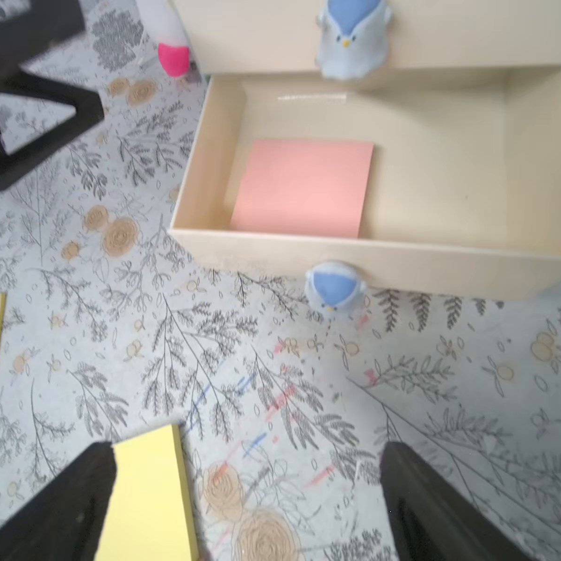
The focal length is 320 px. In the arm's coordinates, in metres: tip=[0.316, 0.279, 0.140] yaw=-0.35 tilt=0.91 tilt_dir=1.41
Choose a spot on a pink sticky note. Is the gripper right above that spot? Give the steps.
Pink sticky note: pixel (304, 186)
Spot straight below the gripper: (295, 446)
Error right in the image: about 0.022 m
Error up in the image: about 0.133 m
Image right, in the arm's axes = (cos(yaw), sin(yaw)) = (cos(-0.35), sin(-0.35)) = (0.939, -0.343)
Image up, in the arm's axes = (-sin(yaw), cos(yaw)) = (0.343, 0.939)
Move = error right * image right + error up * image up = 0.022 * (0.939, -0.343) + 0.133 * (0.343, 0.939) = (0.066, 0.117) m
Target = tip + move = (0.316, 0.279) + (0.066, 0.117) = (0.382, 0.396) m
Distance to move = sqrt(0.066^2 + 0.117^2) = 0.134 m
Lined up (within 0.02 m)? 0.134 >= 0.02, so no
